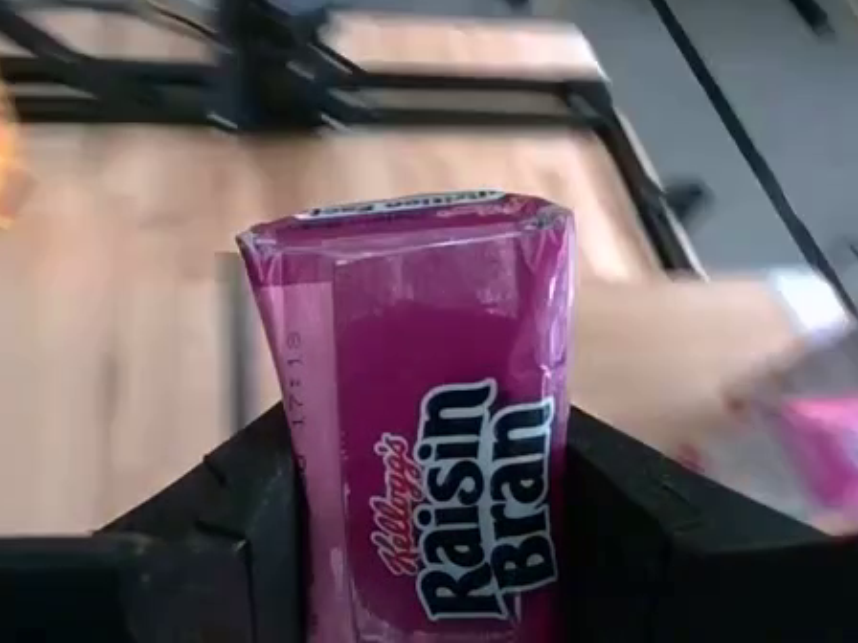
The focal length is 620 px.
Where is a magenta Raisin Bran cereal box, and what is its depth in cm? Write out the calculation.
Position in the image: (414, 288)
Endpoints: (289, 420), (567, 415)
Size in pixels = √((567 - 289)² + (420 - 415)²) = 278 px
Actual size ≈ 3.4 cm
Depth = focal length × actual size / size in pixels = 620 × 3.4 / 278 = 7.6 cm
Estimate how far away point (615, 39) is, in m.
2.34
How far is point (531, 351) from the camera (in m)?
0.07
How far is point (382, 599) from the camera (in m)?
0.08
